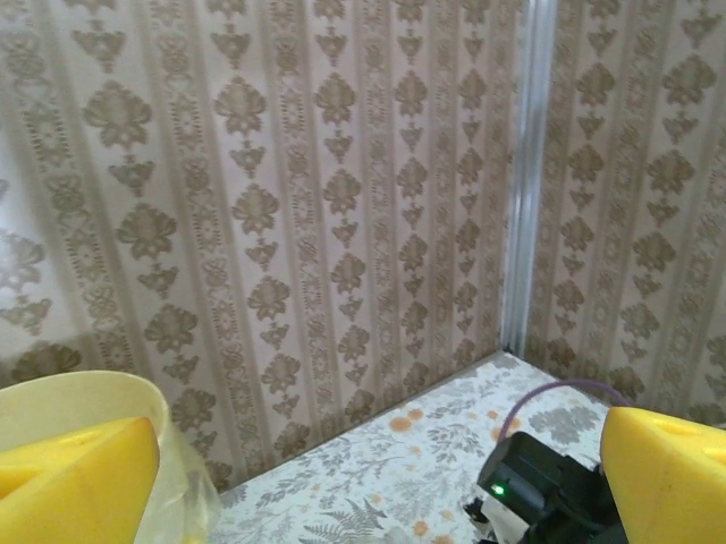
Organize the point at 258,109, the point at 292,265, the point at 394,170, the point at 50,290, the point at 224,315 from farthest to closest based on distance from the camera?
the point at 394,170 > the point at 292,265 > the point at 224,315 > the point at 258,109 > the point at 50,290

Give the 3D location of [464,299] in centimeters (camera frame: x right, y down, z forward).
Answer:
(20.5, 5.7, 93.0)

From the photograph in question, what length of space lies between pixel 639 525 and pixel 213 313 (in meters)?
0.599

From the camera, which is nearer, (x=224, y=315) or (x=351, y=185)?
(x=224, y=315)

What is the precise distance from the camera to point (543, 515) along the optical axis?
1.283ft

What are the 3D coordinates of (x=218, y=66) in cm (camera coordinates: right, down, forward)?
(-17.9, -24.9, 52.9)

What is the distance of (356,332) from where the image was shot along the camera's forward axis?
78.3cm

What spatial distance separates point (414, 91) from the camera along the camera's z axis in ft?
2.316

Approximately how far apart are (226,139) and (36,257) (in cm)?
25.2

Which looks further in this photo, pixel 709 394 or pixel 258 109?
pixel 709 394

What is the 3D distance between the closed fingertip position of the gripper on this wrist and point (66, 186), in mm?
521

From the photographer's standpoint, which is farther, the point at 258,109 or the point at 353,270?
the point at 353,270

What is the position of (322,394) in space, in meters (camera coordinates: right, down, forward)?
(-0.078, 0.215, 0.778)

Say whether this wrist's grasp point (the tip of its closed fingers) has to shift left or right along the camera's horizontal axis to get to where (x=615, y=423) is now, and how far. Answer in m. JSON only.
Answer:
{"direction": "right", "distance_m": 0.048}

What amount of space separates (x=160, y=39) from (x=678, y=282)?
0.834 meters

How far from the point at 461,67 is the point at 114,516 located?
0.799 meters

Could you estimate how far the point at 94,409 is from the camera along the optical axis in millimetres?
500

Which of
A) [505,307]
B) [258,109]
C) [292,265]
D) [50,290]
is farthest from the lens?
[505,307]

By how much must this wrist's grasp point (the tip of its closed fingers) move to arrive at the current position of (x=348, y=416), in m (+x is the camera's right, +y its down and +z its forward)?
(-0.036, 0.236, 0.736)

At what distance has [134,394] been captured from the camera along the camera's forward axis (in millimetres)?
480

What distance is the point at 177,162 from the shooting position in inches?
21.06

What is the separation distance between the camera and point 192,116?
20.83 inches

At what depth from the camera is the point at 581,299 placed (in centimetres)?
88.8

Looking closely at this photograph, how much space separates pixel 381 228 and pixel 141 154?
37.9 cm

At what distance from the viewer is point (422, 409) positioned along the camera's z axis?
84.8cm

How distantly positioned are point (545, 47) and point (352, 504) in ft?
2.785

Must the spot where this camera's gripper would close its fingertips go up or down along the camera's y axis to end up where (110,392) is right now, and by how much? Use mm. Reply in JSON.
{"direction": "down", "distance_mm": 100}
